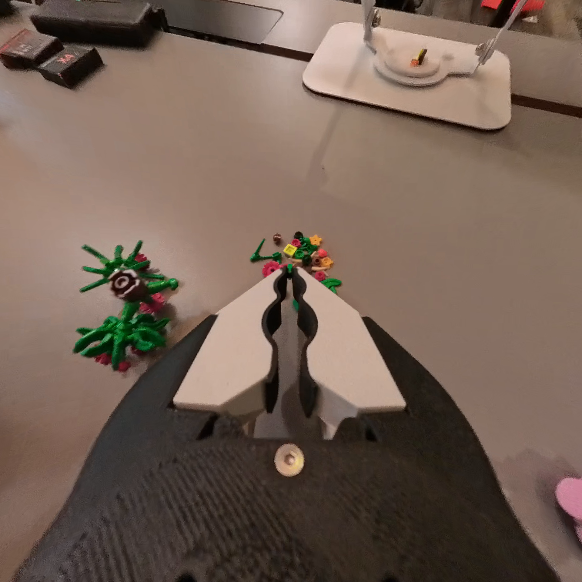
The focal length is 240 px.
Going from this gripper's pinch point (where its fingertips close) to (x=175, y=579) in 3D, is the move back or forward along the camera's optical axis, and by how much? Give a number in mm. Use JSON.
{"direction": "back", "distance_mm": 116}

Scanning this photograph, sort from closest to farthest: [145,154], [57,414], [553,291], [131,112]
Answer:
[57,414] → [553,291] → [145,154] → [131,112]

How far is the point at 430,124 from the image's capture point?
0.25m

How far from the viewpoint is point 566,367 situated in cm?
15.7

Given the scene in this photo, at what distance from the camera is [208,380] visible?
0.07 meters

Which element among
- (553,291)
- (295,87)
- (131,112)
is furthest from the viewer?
(295,87)

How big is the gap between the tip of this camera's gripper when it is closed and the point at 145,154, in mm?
193

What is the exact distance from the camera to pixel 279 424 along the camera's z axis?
142mm

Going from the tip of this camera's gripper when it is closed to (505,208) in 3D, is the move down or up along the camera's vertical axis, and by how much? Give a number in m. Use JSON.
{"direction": "up", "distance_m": 0.056}

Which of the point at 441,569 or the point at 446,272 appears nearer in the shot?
the point at 441,569

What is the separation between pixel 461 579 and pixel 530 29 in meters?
3.03

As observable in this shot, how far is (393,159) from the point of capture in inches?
9.15

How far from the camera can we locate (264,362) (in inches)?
2.98

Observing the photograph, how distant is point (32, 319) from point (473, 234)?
0.33 meters

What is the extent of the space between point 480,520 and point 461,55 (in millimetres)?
444

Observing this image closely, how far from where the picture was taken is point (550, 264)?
18.8cm

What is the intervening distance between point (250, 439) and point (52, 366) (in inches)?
6.76

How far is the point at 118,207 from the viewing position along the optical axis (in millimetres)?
203

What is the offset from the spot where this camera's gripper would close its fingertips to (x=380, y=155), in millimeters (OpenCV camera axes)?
(86, -116, 82)

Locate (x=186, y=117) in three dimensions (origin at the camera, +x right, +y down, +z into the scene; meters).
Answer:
(-0.107, -0.178, 0.251)

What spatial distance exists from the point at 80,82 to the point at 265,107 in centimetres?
21.0

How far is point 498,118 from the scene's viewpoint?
0.25 meters

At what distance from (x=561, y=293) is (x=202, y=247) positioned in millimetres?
269

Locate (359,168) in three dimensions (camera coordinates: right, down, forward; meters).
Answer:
(0.063, -0.114, 0.227)

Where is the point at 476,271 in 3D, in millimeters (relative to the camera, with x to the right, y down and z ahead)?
(141, -15, 185)

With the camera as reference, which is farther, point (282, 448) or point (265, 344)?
point (265, 344)

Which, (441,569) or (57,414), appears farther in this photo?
(57,414)
